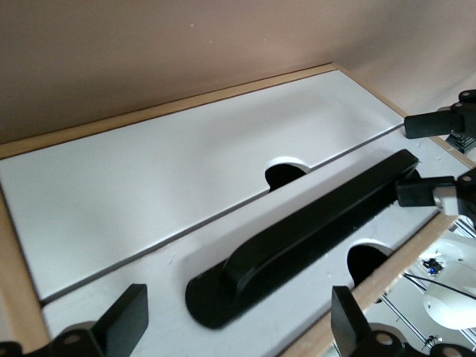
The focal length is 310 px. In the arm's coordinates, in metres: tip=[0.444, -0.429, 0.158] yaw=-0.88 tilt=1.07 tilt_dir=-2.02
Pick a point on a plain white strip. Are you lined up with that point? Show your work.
Plain white strip: pixel (161, 170)
Spot straight below the gripper: (235, 284)
Gap right in the picture ≈ 0.005 m, ignoring height (the point only appears left of the landing spot because of the viewpoint)
Gap up in the picture ≈ -0.014 m, ignoring height (the point only appears above the landing spot because of the viewpoint)
Picture right, in the arm's axes = (cos(yaw), sin(yaw)) = (cos(-0.88), sin(-0.88)) = (0.637, -0.771)
Picture up, in the arm's axes = (-sin(yaw), cos(yaw)) = (0.771, 0.637)
Move = gap right × picture right + gap up × picture up = 0.005 × (0.637, -0.771) + (-0.014) × (0.771, 0.637) = (-0.008, -0.013) m
Goal = tip + move = (0.444, -0.429) + (-0.008, -0.013) = (0.436, -0.442) m
Distance to move = √((-0.008)² + (-0.013)²) = 0.015 m
Lined up (within 0.02 m)? 0.015 < 0.02, so yes
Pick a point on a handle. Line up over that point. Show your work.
Handle: pixel (306, 235)
Spot straight below the gripper: (235, 284)
Gap right in the picture ≈ 0.050 m
Gap up in the picture ≈ -0.008 m, ignoring height (the point only appears above the landing spot because of the viewpoint)
Picture right, in the arm's axes = (cos(yaw), sin(yaw)) = (cos(-0.88), sin(-0.88)) = (0.637, -0.771)
Picture up, in the arm's axes = (-sin(yaw), cos(yaw)) = (0.771, 0.637)
Move = gap right × picture right + gap up × picture up = 0.050 × (0.637, -0.771) + (-0.008) × (0.771, 0.637) = (0.026, -0.044) m
Goal = tip + move = (0.444, -0.429) + (0.026, -0.044) = (0.470, -0.473) m
Distance to move = √(0.026² + (-0.044)²) = 0.051 m
Lined up to begin with (within 0.02 m)? 0.051 ≥ 0.02, so no
